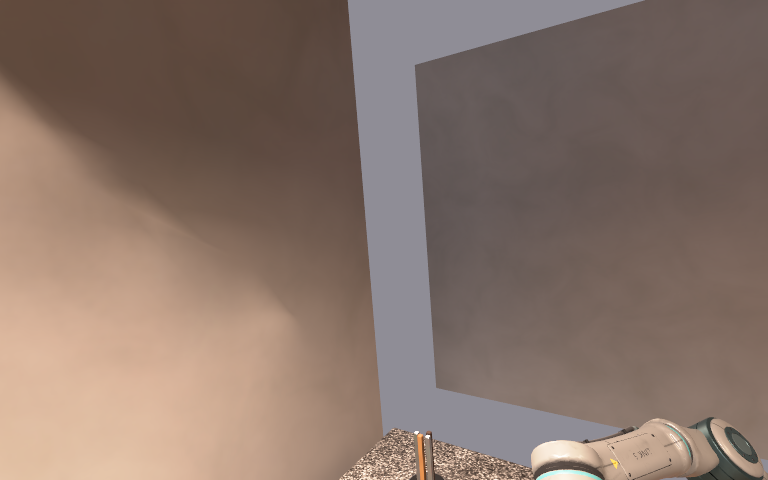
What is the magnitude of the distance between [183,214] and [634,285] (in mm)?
2739

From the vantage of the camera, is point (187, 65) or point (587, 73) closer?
point (187, 65)

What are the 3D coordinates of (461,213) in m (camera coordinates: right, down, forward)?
(0.630, -0.215, 3.312)

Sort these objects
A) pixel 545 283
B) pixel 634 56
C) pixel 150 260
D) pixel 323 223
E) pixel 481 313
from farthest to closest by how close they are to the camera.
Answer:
pixel 481 313, pixel 545 283, pixel 634 56, pixel 323 223, pixel 150 260

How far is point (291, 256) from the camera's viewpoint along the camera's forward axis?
1.488 meters

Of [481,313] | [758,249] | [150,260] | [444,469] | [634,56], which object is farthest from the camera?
[481,313]

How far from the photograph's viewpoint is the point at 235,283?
4.232 feet

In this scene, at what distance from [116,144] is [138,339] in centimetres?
49.5

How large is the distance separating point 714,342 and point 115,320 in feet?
10.211

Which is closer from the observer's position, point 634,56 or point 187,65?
point 187,65

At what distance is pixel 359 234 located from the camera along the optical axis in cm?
182.8

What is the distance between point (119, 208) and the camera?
101.3cm

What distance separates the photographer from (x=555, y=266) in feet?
9.718

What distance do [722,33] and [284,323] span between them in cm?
283.0

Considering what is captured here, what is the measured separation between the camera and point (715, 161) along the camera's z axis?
2.391 metres

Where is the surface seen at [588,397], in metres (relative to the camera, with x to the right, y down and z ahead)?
(1.482, 1.141, 2.953)

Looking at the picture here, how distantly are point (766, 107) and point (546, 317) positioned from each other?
1774 millimetres

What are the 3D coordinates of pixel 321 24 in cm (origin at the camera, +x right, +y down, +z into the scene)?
(-25.0, -86.1, 162.9)

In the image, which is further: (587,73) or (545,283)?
(545,283)

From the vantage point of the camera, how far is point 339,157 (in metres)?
1.716

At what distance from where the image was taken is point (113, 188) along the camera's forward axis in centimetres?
100.2

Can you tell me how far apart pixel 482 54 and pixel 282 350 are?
264.0 centimetres

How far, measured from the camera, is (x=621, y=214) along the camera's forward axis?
2.690 m
